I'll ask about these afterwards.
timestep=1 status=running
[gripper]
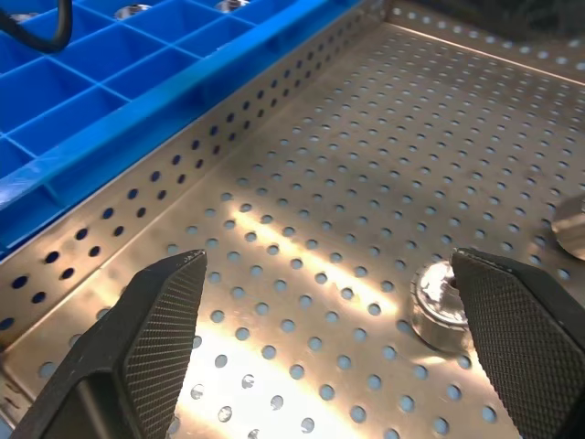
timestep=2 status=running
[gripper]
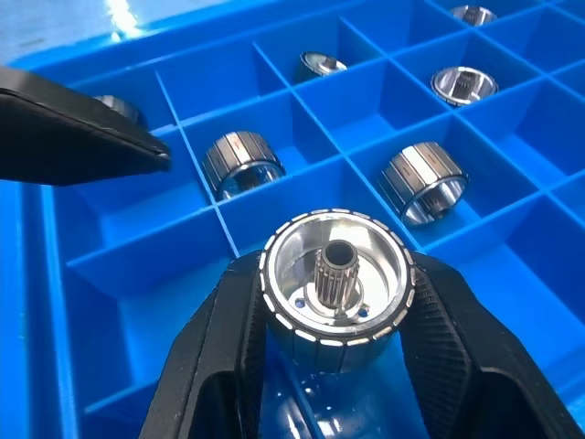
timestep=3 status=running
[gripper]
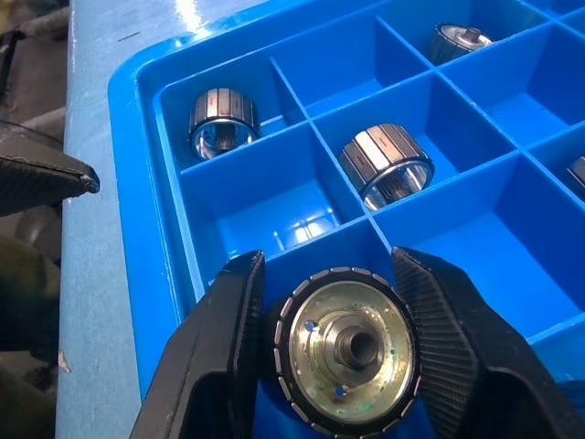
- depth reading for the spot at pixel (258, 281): 8 centimetres
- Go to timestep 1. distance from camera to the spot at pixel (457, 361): 17 centimetres
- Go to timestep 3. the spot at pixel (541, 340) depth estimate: 9 centimetres
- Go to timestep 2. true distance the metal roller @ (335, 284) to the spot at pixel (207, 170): 9 centimetres
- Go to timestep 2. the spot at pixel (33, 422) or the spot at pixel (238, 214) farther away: the spot at pixel (238, 214)
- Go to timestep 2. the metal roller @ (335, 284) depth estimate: 8 centimetres
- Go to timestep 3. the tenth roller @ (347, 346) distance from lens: 7 centimetres
